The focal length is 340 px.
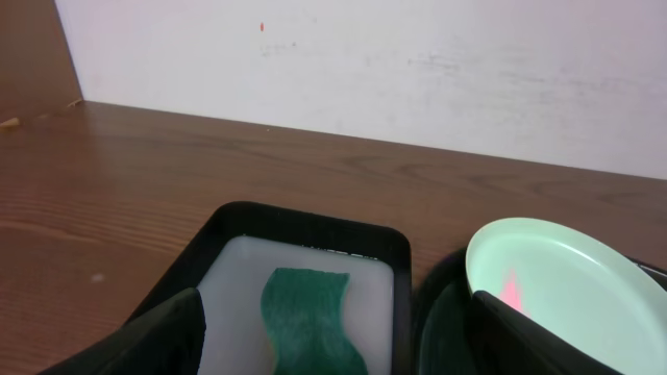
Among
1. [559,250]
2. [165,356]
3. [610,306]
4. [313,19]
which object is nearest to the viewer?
[165,356]

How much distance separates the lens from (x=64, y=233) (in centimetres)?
33.9

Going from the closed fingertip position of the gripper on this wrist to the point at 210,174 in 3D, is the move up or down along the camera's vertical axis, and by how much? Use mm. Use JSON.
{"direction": "up", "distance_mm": 53}

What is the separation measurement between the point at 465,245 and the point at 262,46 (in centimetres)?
43.2

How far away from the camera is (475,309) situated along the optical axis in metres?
0.092

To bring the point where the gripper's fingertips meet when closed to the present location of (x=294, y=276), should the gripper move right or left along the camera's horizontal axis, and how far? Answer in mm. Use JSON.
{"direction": "left", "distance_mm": 33}

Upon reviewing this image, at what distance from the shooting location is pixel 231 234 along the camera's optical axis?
0.345 meters

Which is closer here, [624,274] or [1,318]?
[1,318]

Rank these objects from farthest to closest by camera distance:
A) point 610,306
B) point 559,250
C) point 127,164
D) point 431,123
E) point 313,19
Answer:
point 431,123 → point 313,19 → point 127,164 → point 559,250 → point 610,306

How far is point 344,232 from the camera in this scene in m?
0.335

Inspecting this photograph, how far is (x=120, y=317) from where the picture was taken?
0.268 m

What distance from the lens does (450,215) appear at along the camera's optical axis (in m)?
0.433

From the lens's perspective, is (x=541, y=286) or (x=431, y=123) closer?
(x=541, y=286)

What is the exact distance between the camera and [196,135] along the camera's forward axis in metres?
0.559

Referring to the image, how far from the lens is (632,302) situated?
307 millimetres

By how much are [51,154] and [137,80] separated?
20.6 centimetres

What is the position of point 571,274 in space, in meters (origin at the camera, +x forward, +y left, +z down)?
(0.334, -0.234, 0.086)

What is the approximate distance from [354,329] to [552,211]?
0.350 meters

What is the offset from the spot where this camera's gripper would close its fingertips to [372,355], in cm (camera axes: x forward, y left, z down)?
(16.2, -2.8, 9.4)

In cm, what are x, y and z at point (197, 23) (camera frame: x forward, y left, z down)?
(54.3, 22.5, -26.6)

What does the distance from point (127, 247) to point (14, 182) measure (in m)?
0.207

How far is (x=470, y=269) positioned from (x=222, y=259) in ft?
0.767

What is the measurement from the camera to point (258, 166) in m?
0.494

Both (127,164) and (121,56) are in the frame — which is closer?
(127,164)

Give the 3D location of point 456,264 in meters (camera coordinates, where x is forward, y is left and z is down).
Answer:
(0.349, -0.124, 0.078)

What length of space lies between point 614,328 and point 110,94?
2.625ft

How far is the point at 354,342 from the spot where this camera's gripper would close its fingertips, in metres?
0.193
